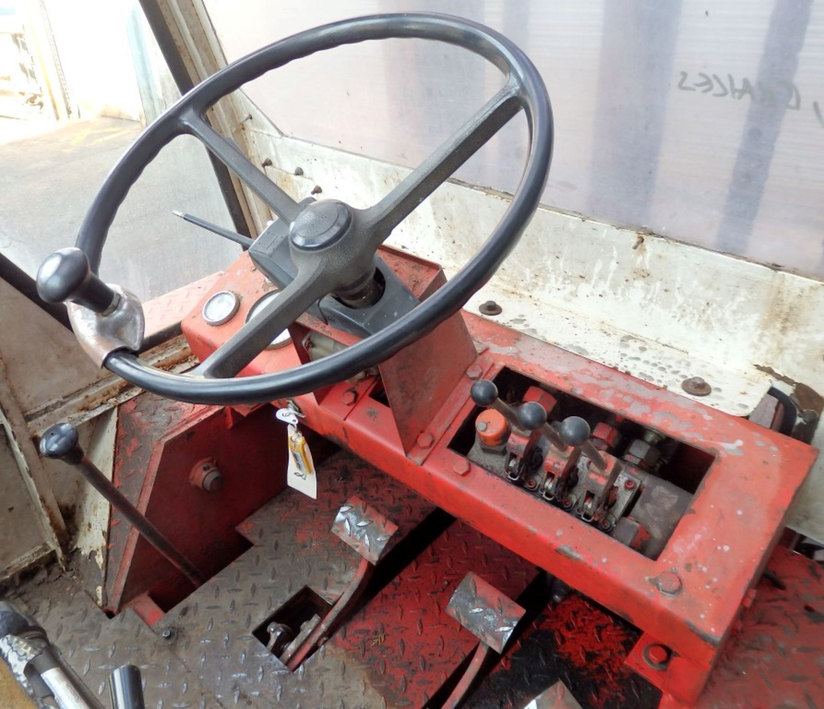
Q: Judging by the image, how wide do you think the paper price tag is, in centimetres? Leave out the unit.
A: 3.4
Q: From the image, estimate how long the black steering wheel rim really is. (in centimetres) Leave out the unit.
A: 46.5
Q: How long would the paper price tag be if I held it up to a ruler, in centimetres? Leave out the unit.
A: 10.0
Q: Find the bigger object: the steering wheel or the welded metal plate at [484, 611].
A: steering wheel
